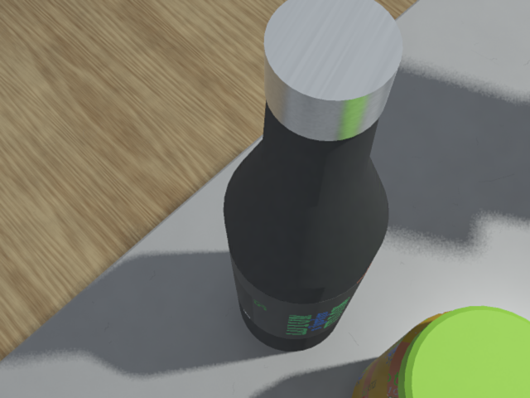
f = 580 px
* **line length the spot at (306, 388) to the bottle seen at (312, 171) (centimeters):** 20
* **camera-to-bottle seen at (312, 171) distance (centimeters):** 15
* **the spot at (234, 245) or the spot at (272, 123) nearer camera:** spot at (272, 123)
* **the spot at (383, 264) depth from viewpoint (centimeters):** 35
